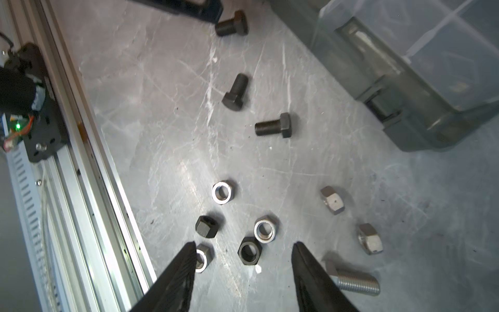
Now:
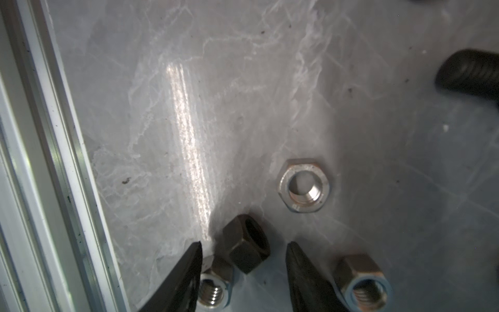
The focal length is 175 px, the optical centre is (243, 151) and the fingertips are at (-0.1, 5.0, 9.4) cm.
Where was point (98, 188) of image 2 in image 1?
[140, 231]
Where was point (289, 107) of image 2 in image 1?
[211, 162]
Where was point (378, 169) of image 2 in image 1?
[253, 173]
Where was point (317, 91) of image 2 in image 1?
[219, 152]
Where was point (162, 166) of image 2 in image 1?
[166, 208]
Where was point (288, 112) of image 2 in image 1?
[211, 165]
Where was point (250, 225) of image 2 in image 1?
[207, 219]
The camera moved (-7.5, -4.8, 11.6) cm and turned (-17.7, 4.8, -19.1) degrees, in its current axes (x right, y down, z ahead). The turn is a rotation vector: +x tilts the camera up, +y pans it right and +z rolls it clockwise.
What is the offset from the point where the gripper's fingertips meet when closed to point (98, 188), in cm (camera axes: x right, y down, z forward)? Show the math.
Match in image 1: (140, 231)
Lens distortion: small, but non-square pixels can throw off triangulation
Depth by eye ≈ 11.3 cm
Right of the camera = (x - centre x) · depth / focal length = (98 - 243) · 11.3 / 175 = -9.4 cm
Down from the camera = (y - centre y) · depth / focal length = (188 - 151) · 11.3 / 175 = 2.4 cm
From the fingertips = (right, down, depth) - fingertips = (-9.4, 2.4, 11.3) - (-0.1, 5.0, 9.4) = (-9.3, -2.6, 1.9) cm
Between the fingers? no
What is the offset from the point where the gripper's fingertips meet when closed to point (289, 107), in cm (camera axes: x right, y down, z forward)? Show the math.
Match in image 1: (211, 162)
Lens distortion: small
Without the rotation = (211, 162) rotated by (17.7, -4.8, 19.1) degrees = (202, 93)
Parallax in x = 202 - 289 = -87 px
Pixels from centre = 202 - 243 = -41 px
Depth = (focal length · move right - pixels from centre · move ahead) / parallax = (175 · (-7.5) - (-41) · 11.6) / (-87) = (-1312.5 - (-475.6)) / (-87) = -836.9 / (-87) = 9.6 cm
Right of the camera ≈ 2.5 cm
Down from the camera ≈ -2.2 cm
From the fingertips = (right, down, depth) - fingertips = (2.5, -2.2, 9.6) - (-0.1, 5.0, 9.4) = (2.6, -7.2, 0.2) cm
Between the fingers? no
